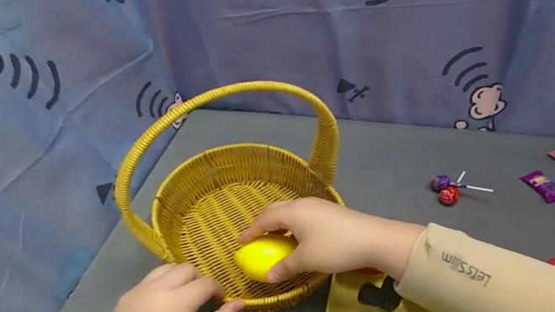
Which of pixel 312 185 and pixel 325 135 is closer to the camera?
pixel 325 135

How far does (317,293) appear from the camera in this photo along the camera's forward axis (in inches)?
19.01

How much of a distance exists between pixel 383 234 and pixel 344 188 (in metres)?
0.281

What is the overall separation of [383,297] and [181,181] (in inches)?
12.90

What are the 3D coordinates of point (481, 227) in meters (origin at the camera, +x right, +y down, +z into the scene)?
(0.279, 0.109, 0.542)

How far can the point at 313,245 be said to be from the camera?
1.198ft

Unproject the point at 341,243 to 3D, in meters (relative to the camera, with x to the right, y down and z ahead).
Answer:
(0.057, 0.087, 0.353)

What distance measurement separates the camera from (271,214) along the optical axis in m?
0.403

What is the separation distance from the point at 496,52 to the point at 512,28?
5.7 cm

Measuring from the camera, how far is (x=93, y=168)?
570 millimetres

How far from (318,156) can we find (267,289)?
200 millimetres

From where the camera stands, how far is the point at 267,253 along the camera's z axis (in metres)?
0.432

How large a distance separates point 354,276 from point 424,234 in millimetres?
196

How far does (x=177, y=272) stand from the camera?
38.4 cm

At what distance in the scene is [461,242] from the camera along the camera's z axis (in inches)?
12.83

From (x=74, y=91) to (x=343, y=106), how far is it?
0.418 meters

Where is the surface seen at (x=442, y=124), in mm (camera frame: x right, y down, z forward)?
(282, -58, 693)

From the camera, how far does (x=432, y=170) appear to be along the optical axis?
0.636 meters

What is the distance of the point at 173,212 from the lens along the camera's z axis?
0.574m
